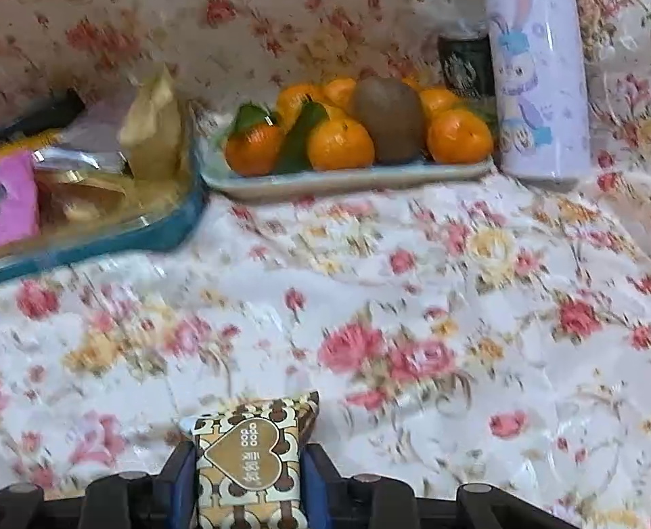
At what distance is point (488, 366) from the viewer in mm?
196

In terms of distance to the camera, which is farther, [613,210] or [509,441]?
[613,210]

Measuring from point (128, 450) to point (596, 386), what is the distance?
0.621 feet

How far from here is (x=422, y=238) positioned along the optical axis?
263mm

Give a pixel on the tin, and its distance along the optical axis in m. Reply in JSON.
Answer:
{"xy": [132, 248], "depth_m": 0.264}

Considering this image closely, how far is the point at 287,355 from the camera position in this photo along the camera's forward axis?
0.684ft

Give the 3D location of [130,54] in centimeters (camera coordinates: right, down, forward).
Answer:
(-15.0, -17.5, 36.4)

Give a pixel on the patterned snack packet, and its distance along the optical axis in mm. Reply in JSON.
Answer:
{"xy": [250, 485], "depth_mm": 119}

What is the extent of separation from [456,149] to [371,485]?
25.5 centimetres

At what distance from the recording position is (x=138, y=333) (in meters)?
0.226

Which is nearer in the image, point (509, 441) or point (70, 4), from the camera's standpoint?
point (509, 441)

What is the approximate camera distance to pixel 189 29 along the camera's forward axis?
0.356m

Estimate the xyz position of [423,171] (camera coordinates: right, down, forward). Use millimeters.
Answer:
(60, -57, 300)

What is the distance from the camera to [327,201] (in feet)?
0.973

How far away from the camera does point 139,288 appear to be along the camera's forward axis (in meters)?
0.247

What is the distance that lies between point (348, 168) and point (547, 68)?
0.474ft

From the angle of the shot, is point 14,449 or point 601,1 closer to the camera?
point 14,449

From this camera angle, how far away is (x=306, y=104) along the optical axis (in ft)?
1.038

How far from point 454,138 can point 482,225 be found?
7.0cm
